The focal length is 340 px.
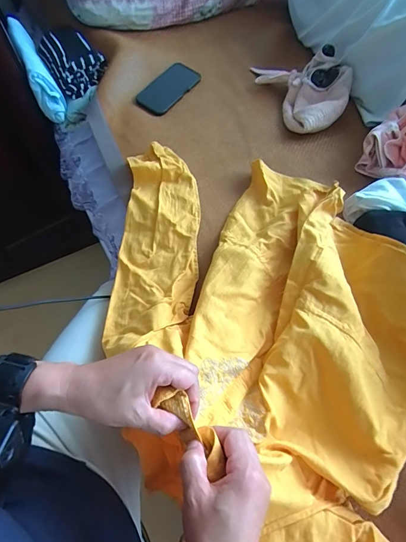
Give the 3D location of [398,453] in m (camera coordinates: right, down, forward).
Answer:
(0.239, 0.224, 0.422)

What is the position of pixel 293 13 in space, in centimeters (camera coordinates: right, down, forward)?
(24.3, -68.7, 92.1)

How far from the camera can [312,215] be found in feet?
1.873

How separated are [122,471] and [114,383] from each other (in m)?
0.250

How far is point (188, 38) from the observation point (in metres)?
0.926

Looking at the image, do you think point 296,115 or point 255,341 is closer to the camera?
point 255,341

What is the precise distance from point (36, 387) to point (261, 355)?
322 millimetres

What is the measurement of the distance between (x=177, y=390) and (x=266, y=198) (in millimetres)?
441

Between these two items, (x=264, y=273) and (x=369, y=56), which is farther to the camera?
(x=369, y=56)

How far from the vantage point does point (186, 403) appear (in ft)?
1.054

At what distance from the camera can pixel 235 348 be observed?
49.8cm

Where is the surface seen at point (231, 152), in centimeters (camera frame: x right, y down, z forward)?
(6.1, -25.7, 74.9)

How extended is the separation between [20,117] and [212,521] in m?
0.951

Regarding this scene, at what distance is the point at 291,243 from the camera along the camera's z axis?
0.607 metres

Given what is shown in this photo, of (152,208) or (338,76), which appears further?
(338,76)

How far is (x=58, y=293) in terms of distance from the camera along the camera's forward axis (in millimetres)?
1190

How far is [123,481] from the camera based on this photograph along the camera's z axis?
47.1cm

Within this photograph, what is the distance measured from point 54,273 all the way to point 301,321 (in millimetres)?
957

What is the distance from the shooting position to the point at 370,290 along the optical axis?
0.543 meters

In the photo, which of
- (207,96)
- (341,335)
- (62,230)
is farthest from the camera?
(62,230)

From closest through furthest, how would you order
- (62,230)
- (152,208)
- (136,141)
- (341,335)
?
(341,335) < (152,208) < (136,141) < (62,230)

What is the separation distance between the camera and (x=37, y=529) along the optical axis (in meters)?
0.316

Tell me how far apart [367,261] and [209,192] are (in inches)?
12.59
